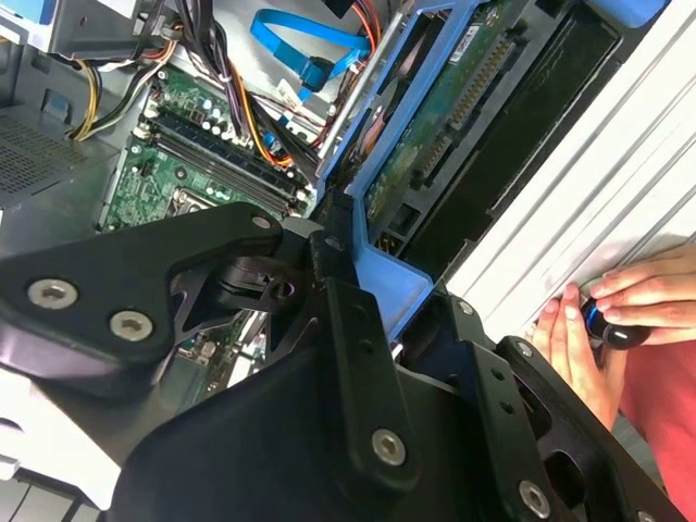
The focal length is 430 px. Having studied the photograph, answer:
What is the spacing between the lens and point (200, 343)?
46.4cm

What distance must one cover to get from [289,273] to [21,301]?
0.198ft

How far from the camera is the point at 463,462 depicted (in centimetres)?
7.8

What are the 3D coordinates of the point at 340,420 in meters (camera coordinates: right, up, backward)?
(-0.001, -0.025, -0.067)

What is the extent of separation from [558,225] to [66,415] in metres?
0.450

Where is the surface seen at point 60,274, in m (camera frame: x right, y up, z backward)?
(-0.047, -0.003, -0.070)

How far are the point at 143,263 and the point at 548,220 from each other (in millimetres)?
424

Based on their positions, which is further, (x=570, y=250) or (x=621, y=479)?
(x=570, y=250)

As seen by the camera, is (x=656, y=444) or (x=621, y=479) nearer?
(x=621, y=479)

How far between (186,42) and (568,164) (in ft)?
1.165

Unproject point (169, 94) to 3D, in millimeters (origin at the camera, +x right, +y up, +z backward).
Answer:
(-152, 140, -367)

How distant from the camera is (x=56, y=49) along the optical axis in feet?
0.740

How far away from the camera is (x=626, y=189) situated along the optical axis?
0.411 m

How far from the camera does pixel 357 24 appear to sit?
351mm

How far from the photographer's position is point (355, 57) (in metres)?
0.292

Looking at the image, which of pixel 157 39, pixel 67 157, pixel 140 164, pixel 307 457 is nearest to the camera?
pixel 307 457

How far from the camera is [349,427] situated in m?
0.065

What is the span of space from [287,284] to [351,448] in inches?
2.28

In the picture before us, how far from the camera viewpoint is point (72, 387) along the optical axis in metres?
0.065

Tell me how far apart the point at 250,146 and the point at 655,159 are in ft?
1.220

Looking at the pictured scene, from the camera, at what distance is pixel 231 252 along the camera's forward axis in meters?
0.098

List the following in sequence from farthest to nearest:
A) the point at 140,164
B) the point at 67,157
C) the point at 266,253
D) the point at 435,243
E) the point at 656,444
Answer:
the point at 656,444 → the point at 140,164 → the point at 67,157 → the point at 435,243 → the point at 266,253
